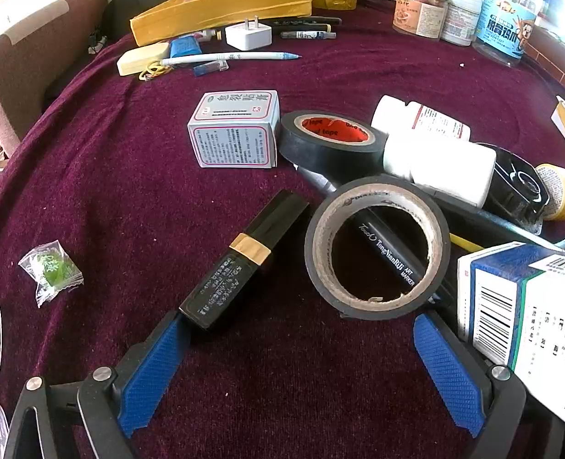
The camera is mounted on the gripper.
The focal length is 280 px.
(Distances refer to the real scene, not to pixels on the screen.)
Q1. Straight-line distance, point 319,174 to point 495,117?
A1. about 22.3 cm

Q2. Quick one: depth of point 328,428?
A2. about 8.8 cm

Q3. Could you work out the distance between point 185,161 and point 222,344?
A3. about 11.5 cm

